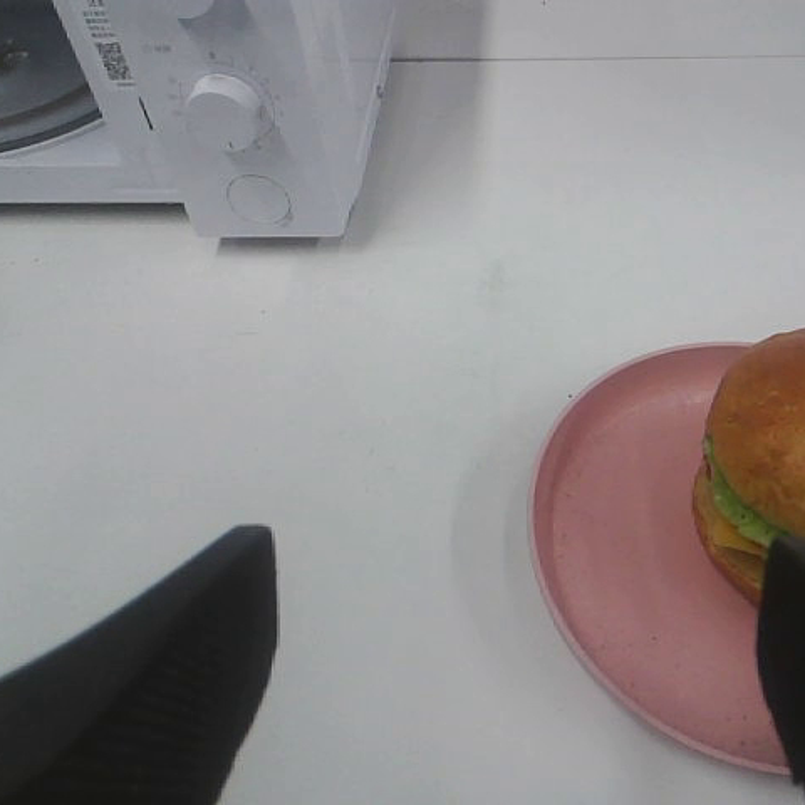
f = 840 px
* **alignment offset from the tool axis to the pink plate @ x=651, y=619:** Right 5.7 cm; down 15.6 cm.
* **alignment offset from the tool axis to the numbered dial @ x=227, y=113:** Left 14.6 cm; up 4.2 cm.
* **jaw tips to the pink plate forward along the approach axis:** 19.7 cm.
